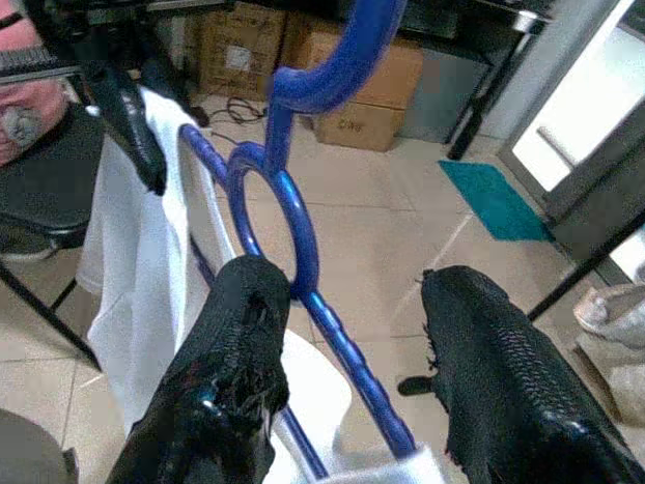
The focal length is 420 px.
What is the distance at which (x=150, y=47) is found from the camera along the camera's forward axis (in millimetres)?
188

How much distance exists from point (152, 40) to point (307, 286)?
15.6 centimetres

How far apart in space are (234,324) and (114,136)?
140 millimetres

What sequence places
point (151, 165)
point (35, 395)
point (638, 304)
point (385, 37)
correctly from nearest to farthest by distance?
1. point (385, 37)
2. point (151, 165)
3. point (638, 304)
4. point (35, 395)

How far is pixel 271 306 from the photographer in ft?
0.27

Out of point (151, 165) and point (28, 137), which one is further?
point (28, 137)

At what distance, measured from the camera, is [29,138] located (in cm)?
77.6

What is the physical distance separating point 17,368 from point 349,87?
1.06m

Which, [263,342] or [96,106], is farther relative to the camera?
[96,106]

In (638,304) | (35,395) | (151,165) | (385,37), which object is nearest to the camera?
(385,37)

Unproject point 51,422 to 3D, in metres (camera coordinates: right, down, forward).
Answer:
(-0.534, 0.355, 0.821)

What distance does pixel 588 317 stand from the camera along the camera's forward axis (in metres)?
0.68

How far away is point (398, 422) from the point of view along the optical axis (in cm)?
9.9

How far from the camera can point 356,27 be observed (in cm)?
6.7

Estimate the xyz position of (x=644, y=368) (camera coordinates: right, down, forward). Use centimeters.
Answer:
(48.7, 19.1, 62.8)

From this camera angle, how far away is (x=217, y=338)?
67mm

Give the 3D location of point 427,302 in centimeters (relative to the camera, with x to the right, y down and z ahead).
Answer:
(2.4, 1.4, 9.6)

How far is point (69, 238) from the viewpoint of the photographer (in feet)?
2.35

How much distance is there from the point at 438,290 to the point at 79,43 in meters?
0.18

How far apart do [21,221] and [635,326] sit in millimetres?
978

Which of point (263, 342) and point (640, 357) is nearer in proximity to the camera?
point (263, 342)

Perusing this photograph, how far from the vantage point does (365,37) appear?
2.62 inches
